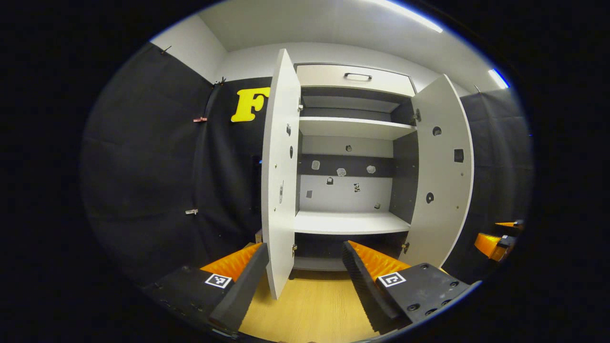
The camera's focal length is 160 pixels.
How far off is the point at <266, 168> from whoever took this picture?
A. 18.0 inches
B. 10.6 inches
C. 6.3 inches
B.
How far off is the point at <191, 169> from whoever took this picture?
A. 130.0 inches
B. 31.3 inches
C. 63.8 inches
B.
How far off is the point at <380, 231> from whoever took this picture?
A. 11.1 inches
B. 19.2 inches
B.
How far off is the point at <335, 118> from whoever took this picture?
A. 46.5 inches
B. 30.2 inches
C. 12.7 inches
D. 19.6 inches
D.
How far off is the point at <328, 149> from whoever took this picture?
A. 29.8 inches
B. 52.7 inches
A.
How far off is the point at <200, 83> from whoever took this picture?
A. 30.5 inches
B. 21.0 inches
A.
